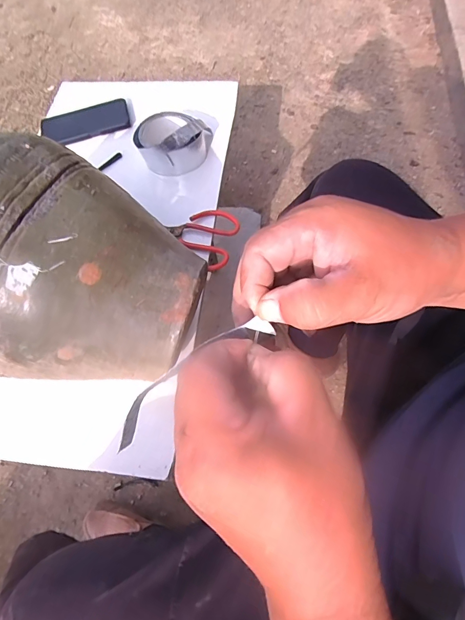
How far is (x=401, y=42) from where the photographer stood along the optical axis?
1294 mm

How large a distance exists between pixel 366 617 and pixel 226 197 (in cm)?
101.6

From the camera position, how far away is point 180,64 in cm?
134.9

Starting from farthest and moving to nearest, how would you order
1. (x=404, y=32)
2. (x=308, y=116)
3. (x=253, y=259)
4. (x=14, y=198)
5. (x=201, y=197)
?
(x=404, y=32) > (x=308, y=116) > (x=201, y=197) > (x=14, y=198) > (x=253, y=259)

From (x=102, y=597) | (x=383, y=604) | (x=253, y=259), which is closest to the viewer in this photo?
(x=383, y=604)

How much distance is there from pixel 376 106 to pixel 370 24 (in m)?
0.460

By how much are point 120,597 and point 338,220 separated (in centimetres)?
30.8

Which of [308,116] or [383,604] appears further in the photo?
[308,116]

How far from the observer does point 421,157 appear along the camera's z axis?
106.4 cm

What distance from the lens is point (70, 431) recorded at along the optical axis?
445mm

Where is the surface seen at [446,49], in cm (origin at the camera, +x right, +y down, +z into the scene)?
(69.1, -84.1, 117.9)

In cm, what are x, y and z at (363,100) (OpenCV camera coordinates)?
(42.4, -67.9, 118.1)

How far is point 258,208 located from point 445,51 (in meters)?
0.851

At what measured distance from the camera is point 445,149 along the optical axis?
1065 mm

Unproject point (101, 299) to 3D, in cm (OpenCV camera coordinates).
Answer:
(-11.4, -0.9, 31.7)

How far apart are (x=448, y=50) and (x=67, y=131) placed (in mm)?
1220

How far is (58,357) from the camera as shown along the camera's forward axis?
329 millimetres

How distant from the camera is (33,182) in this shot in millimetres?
317

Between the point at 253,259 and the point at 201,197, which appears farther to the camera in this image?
the point at 201,197

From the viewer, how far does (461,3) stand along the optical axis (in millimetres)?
1182

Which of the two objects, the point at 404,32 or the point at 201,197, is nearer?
the point at 201,197

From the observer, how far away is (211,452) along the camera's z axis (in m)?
0.151

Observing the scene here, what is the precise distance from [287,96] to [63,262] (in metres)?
1.187
